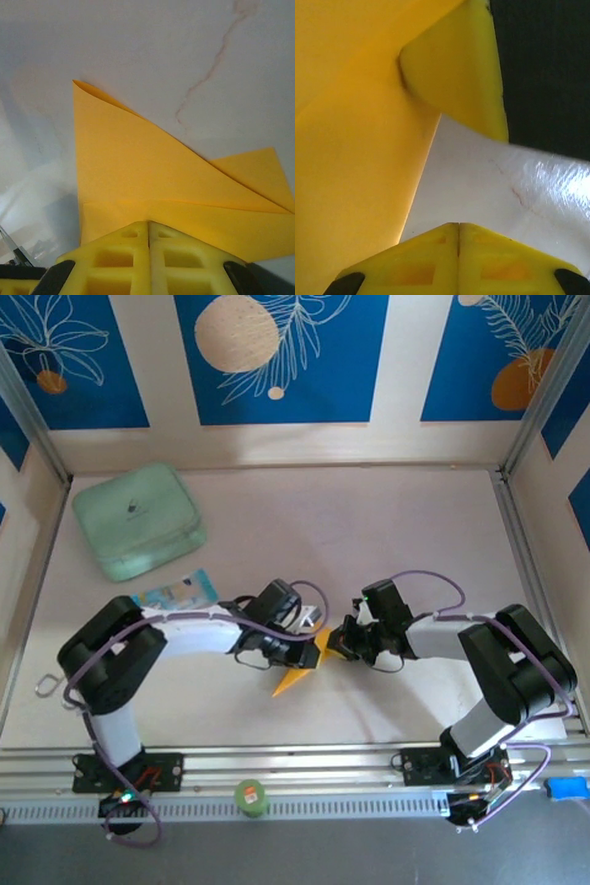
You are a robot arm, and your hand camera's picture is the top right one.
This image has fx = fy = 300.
Input: What translation of the gripper, in its own frame, lands the fingertips on the sheet at column 323, row 96, in mm? A rough figure will do. Format: JSON Count left and down and forward as positive.
Output: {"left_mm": 37, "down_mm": -44, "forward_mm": 7}
